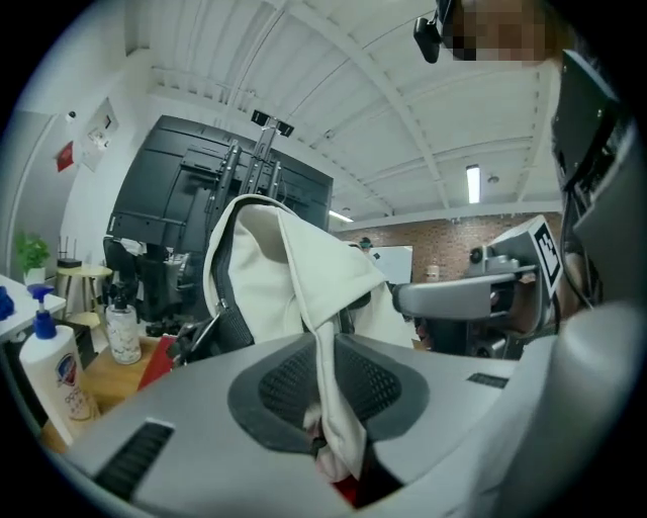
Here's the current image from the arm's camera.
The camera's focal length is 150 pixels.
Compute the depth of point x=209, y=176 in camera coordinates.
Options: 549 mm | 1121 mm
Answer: 549 mm
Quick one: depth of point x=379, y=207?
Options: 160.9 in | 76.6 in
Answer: 160.9 in
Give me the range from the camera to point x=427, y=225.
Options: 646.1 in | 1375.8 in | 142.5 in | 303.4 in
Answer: 142.5 in
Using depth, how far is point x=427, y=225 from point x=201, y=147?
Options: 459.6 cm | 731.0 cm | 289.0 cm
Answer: 459.6 cm
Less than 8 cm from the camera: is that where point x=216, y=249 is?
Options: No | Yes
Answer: No
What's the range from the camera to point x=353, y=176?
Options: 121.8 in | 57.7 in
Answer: 121.8 in
